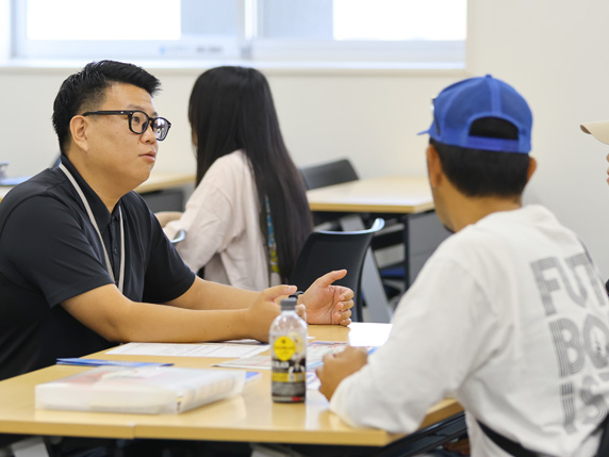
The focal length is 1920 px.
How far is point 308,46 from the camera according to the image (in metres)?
11.4

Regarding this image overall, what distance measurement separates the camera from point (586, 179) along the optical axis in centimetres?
1012

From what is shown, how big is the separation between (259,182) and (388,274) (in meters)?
2.89

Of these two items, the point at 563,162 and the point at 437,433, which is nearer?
the point at 437,433

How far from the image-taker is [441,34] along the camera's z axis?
35.9ft

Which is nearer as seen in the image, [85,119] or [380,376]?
[380,376]

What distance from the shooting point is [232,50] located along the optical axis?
1161cm

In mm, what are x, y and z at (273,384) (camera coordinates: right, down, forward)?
(-52, 257, 3172)

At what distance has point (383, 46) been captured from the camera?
439 inches

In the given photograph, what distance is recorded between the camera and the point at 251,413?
3.03 m

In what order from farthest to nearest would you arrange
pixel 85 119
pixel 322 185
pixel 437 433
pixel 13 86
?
pixel 13 86 > pixel 322 185 > pixel 85 119 > pixel 437 433

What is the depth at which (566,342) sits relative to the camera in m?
2.80

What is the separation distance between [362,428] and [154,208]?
7.55 meters

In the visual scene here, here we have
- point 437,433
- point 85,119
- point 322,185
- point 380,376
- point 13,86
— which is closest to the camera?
point 380,376

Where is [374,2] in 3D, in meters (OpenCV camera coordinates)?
(0.40, -1.31, 11.12)

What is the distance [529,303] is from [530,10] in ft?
24.6

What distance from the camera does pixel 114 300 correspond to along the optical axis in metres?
4.05

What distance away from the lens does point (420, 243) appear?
8.82 meters

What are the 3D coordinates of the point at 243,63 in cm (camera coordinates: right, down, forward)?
(-37, -99, 1154)

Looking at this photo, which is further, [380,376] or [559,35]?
[559,35]

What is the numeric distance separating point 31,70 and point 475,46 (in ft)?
9.48

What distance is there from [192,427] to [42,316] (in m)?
1.40

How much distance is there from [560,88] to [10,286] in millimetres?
6269
